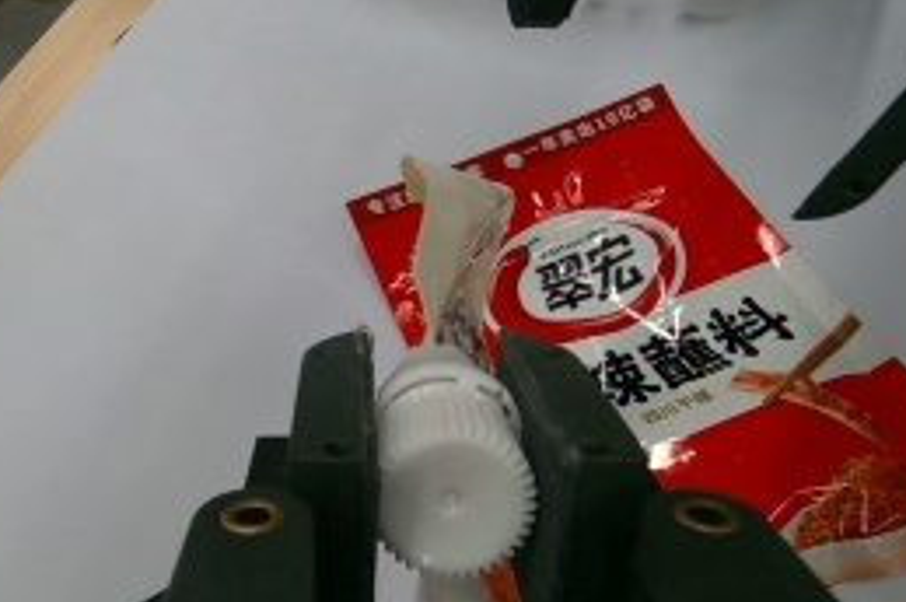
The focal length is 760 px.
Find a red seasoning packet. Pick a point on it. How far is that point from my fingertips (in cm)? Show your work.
Where the fingertips would meet: pixel (418, 404), depth ≈ 11.4 cm
Red seasoning packet: pixel (778, 414), depth ≈ 26.0 cm
Ahead = object depth - fingertip depth = 26.0 - 11.4 = 14.6 cm
Right of the fingertips ≈ 13.6 cm
Down from the fingertips ≈ 1.3 cm
Total distance = √(ahead² + right² + down²) = √(14.6² + 13.6² + 1.3²) = 20.0 cm
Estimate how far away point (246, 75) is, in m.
0.425
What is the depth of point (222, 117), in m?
0.413
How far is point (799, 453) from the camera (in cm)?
25.0
